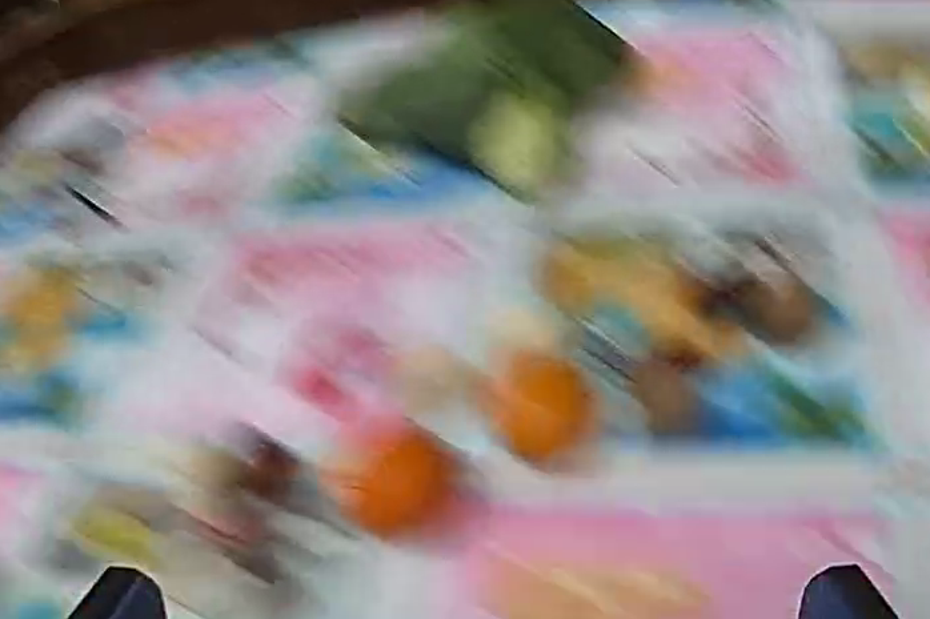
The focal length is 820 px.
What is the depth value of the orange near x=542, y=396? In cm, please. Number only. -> 21.6
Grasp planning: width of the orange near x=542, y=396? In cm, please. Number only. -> 2.7
